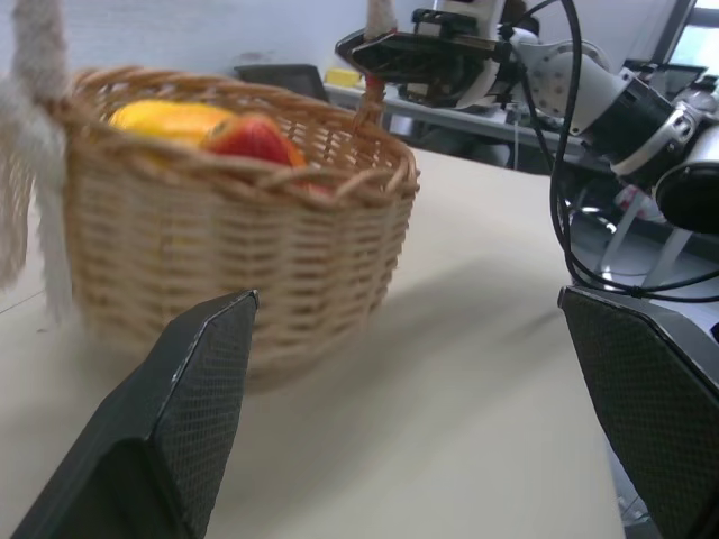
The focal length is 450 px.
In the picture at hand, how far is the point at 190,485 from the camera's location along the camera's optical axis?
0.207ft

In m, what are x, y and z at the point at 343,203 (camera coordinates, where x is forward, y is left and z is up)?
(0.183, 0.006, 0.028)

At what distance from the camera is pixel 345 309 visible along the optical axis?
0.223m

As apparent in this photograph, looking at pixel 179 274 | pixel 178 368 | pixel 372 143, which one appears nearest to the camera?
pixel 178 368

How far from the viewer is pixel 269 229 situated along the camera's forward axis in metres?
0.169

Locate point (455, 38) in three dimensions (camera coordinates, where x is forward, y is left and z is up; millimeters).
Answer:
(299, -66, 159)

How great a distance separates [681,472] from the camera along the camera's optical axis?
0.209 feet

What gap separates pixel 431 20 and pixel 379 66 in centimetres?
5.0

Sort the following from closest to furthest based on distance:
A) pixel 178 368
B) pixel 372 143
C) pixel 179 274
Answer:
pixel 178 368 → pixel 179 274 → pixel 372 143

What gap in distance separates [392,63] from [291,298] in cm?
19.3

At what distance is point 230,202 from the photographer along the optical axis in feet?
0.519

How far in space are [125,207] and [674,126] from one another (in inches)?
14.55

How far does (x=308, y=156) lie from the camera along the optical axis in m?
0.306

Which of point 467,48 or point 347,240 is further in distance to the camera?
point 467,48

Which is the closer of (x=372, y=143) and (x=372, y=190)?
(x=372, y=190)

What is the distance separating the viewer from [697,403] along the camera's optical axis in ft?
0.199

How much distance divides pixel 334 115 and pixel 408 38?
0.069m

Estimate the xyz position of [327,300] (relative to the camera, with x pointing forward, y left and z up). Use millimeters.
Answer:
(209, 15, -14)

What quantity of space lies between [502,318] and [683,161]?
7.01 inches

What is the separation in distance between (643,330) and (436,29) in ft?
0.949

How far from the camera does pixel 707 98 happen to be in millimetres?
339

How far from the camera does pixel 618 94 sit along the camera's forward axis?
32.8cm

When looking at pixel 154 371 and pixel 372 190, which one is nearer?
pixel 154 371
